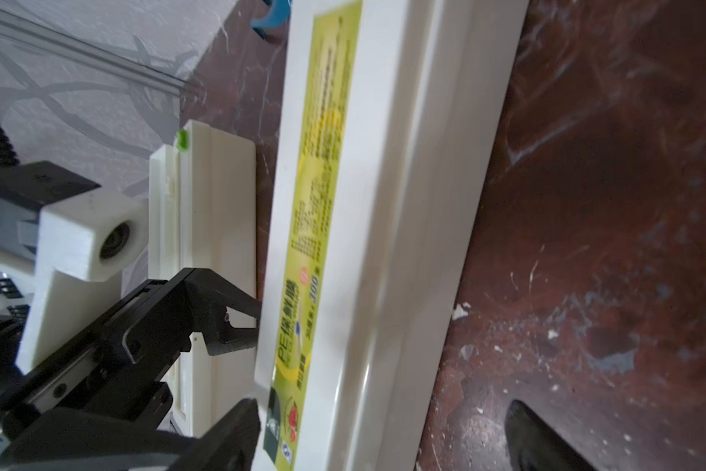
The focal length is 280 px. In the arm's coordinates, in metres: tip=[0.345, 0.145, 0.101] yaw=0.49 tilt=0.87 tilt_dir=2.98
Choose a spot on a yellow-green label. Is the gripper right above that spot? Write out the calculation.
Yellow-green label: pixel (335, 26)
Going straight down, the gripper lands at: (490, 347)
Offset right in the image ≈ -0.029 m
Offset up in the image ≈ 0.139 m
Image right, in the arm's axes = (cos(yaw), sin(yaw)) = (cos(0.49), sin(0.49)) = (0.882, 0.471)
Image up, in the arm's axes = (-sin(yaw), cos(yaw)) = (-0.471, 0.882)
Move = offset right * image right + offset up * image up = -0.029 * (0.882, 0.471) + 0.139 * (-0.471, 0.882) = (-0.091, 0.109) m
Target = tip + move = (0.345, 0.145) + (-0.091, 0.109) = (0.254, 0.254) m
Length of the move = sqrt((-0.091)^2 + 0.109^2) = 0.142 m
Lined up (within 0.02 m)? 0.142 >= 0.02, so no
